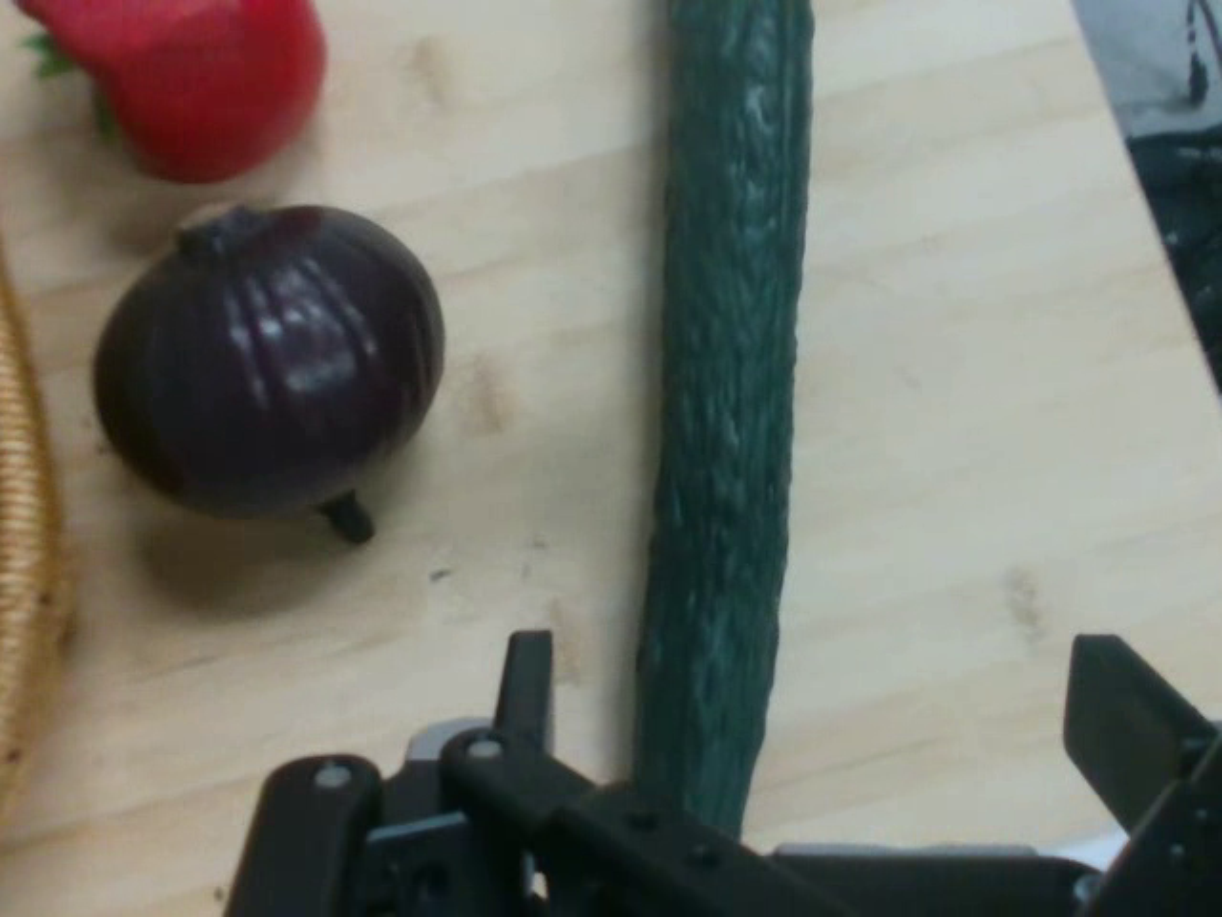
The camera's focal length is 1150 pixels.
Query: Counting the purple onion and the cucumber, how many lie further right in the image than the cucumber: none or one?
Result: none
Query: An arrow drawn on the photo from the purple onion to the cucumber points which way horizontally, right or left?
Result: right
